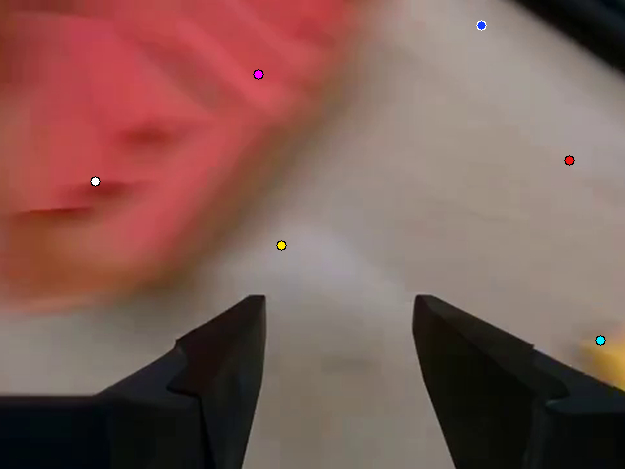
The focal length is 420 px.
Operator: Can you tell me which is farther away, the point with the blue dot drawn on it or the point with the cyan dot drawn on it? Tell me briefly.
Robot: Probably the point with the blue dot drawn on it.
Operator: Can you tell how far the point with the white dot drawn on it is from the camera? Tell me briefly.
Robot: Approximately 0.174 meters.
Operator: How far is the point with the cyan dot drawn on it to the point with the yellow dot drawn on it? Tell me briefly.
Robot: Best guess: 0.150 meters.
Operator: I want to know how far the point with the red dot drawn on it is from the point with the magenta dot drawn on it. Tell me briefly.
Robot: 0.156 meters or so.
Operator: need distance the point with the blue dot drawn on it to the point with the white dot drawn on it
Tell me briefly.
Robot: I'd say 0.204 meters.
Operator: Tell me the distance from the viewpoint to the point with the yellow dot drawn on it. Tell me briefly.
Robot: The depth is 0.193 meters.
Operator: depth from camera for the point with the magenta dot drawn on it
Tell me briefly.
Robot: It's roughly 0.192 meters from the lens.
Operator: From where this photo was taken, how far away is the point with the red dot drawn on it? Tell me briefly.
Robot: Its depth is about 0.207 meters.
